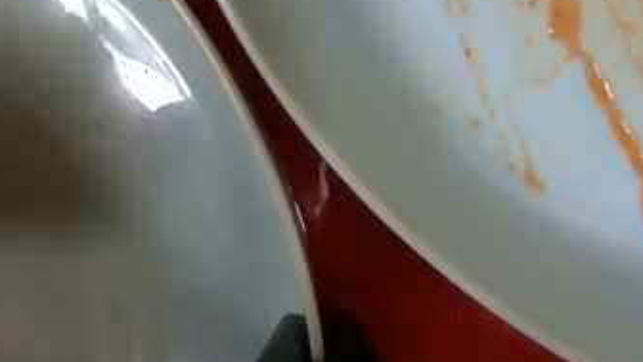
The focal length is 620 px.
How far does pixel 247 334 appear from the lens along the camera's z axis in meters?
0.10

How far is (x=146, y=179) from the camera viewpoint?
0.10m

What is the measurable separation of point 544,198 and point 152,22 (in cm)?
6.3

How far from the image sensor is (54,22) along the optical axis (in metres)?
0.10

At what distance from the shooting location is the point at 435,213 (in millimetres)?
86

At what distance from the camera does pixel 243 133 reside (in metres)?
0.09

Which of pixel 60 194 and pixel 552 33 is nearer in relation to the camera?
pixel 552 33

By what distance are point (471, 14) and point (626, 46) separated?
2.0 cm

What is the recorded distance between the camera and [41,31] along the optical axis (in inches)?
3.95

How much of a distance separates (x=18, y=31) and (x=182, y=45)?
0.105 ft

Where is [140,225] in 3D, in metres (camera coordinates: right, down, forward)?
(-0.030, 0.007, 0.104)

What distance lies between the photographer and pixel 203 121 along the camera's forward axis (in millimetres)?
95

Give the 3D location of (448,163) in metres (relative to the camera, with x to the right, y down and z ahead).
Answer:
(0.018, -0.003, 0.088)

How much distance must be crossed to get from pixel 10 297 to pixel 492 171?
0.09 metres

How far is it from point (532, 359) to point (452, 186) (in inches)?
1.11

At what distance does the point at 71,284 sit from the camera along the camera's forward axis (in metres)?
0.11

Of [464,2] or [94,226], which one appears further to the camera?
[94,226]

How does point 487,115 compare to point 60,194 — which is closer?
point 487,115

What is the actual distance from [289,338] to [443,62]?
0.141ft

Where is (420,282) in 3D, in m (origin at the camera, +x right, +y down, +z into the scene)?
(0.015, 0.015, 0.096)

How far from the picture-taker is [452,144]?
0.09 m
